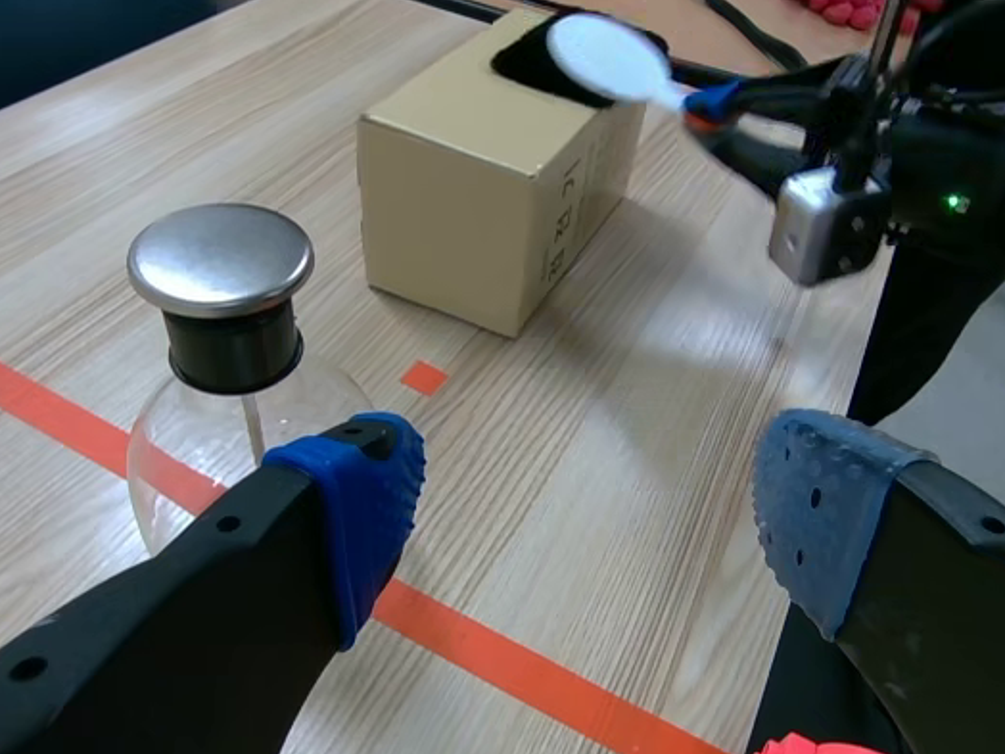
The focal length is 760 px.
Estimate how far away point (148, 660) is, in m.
0.075
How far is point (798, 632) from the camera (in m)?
0.323
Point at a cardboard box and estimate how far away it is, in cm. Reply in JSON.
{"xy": [491, 177], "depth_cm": 35.7}
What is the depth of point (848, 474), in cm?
10.8
